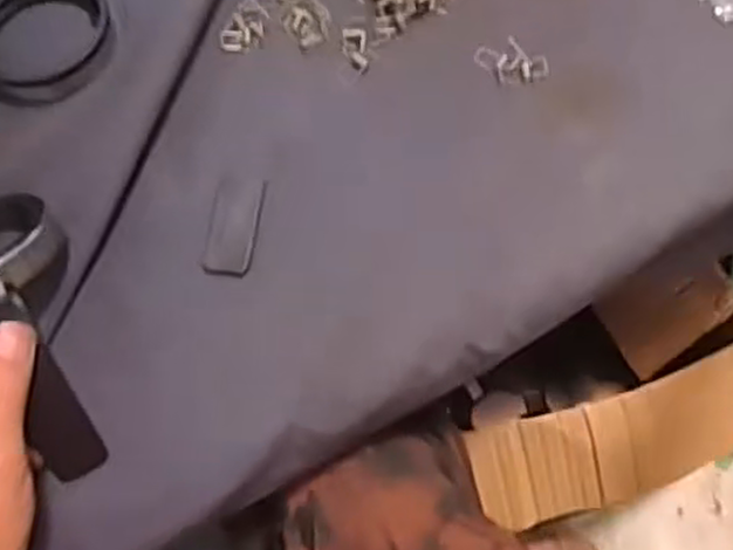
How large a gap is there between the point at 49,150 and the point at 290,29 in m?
0.133

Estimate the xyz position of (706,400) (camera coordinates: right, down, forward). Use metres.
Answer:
(0.250, 0.092, 0.624)

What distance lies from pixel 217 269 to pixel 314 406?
7.7 cm

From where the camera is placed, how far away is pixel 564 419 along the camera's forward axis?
2.023 feet

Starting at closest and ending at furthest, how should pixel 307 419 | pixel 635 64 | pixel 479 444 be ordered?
pixel 307 419 → pixel 635 64 → pixel 479 444

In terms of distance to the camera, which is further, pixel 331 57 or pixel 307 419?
pixel 331 57

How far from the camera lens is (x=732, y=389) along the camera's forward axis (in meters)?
0.627

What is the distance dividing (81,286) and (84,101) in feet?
0.338

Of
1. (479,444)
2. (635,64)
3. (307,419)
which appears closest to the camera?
(307,419)

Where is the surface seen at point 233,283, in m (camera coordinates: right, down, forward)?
(-0.059, 0.004, 0.399)

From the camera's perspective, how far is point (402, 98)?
437mm

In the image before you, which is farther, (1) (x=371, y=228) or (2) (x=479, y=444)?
(2) (x=479, y=444)

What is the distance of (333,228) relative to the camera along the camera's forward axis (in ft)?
1.348

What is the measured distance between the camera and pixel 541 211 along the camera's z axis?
40.9 centimetres

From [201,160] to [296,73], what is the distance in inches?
2.66

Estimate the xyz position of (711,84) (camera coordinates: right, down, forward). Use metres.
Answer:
(0.173, -0.095, 0.428)

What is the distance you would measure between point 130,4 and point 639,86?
262 mm

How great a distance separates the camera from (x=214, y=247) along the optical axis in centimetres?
40.7

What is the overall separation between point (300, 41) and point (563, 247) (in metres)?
0.173

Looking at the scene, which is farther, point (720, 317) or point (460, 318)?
point (720, 317)

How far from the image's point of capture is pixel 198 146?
0.429 meters

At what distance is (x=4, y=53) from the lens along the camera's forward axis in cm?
44.7

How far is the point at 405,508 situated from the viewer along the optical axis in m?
0.454
